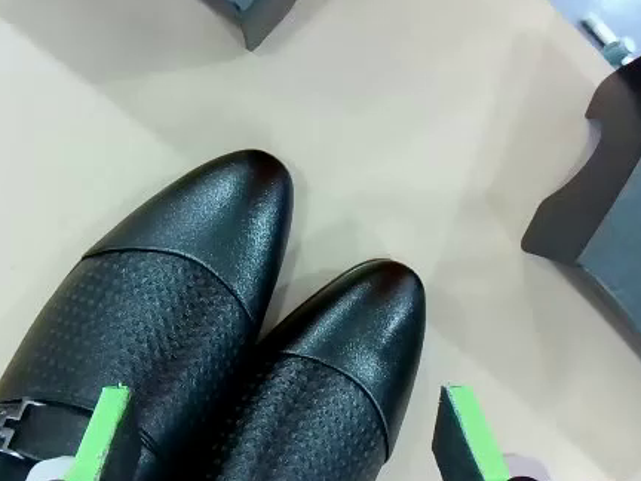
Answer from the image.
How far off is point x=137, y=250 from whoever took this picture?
It's about 211mm away.
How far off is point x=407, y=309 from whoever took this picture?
It's about 235mm away.
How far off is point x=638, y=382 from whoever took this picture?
It's about 308mm away.
